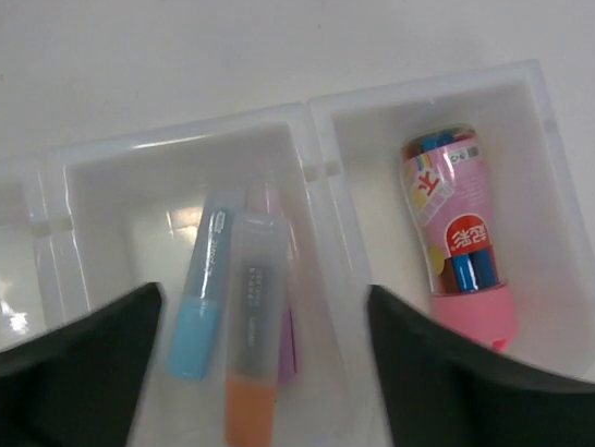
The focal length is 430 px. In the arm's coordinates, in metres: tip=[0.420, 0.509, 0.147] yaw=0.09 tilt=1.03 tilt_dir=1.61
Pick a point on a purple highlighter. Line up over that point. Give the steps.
Purple highlighter: at (289, 357)
Where the gripper would land: (255, 298)
Error right in the picture ≈ 0.020 m
Error up in the picture ≈ -0.033 m
Picture right, in the arm's axes = (cos(yaw), sin(yaw)) = (cos(0.09), sin(0.09)) = (0.996, 0.090)
Picture up, in the arm's axes = (-sin(yaw), cos(yaw)) = (-0.090, 0.996)
Move = error right * picture right + error up * picture up = 0.020 * (0.996, 0.090) + (-0.033) * (-0.090, 0.996) = (0.023, -0.031) m
New position = tip + move = (0.420, 0.509) + (0.023, -0.031) = (0.443, 0.478) m
Distance to move = sqrt(0.023^2 + (-0.031)^2) = 0.039 m
Lined up to begin with (within 0.02 m)? 0.039 >= 0.02, so no
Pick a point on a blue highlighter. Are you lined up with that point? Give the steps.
Blue highlighter: at (202, 309)
Where the gripper would land: (255, 298)
Error right in the picture ≈ -0.030 m
Error up in the picture ≈ -0.006 m
Picture right, in the arm's axes = (cos(yaw), sin(yaw)) = (cos(0.09), sin(0.09)) = (0.996, 0.090)
Picture up, in the arm's axes = (-sin(yaw), cos(yaw)) = (-0.090, 0.996)
Move = error right * picture right + error up * picture up = -0.030 * (0.996, 0.090) + (-0.006) * (-0.090, 0.996) = (-0.029, -0.009) m
New position = tip + move = (0.420, 0.509) + (-0.029, -0.009) = (0.391, 0.500) m
Distance to move = sqrt((-0.029)^2 + (-0.009)^2) = 0.030 m
Lined up (within 0.02 m)? 0.030 >= 0.02, so no
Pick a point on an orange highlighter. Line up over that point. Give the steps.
Orange highlighter: at (249, 345)
Where the gripper would land: (255, 298)
Error right in the picture ≈ -0.003 m
Error up in the picture ≈ -0.025 m
Picture right, in the arm's axes = (cos(yaw), sin(yaw)) = (cos(0.09), sin(0.09)) = (0.996, 0.090)
Picture up, in the arm's axes = (-sin(yaw), cos(yaw)) = (-0.090, 0.996)
Move = error right * picture right + error up * picture up = -0.003 * (0.996, 0.090) + (-0.025) * (-0.090, 0.996) = (-0.001, -0.025) m
New position = tip + move = (0.420, 0.509) + (-0.001, -0.025) = (0.419, 0.484) m
Distance to move = sqrt((-0.001)^2 + (-0.025)^2) = 0.025 m
Lined up to begin with (within 0.02 m)? 0.025 >= 0.02, so no
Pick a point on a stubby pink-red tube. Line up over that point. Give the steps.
Stubby pink-red tube: at (459, 242)
Where the gripper would land: (255, 298)
Error right in the picture ≈ 0.111 m
Error up in the picture ≈ 0.030 m
Picture right, in the arm's axes = (cos(yaw), sin(yaw)) = (cos(0.09), sin(0.09)) = (0.996, 0.090)
Picture up, in the arm's axes = (-sin(yaw), cos(yaw)) = (-0.090, 0.996)
Move = error right * picture right + error up * picture up = 0.111 * (0.996, 0.090) + 0.030 * (-0.090, 0.996) = (0.108, 0.040) m
New position = tip + move = (0.420, 0.509) + (0.108, 0.040) = (0.528, 0.549) m
Distance to move = sqrt(0.108^2 + 0.040^2) = 0.115 m
Lined up to begin with (within 0.02 m)? 0.115 >= 0.02, so no
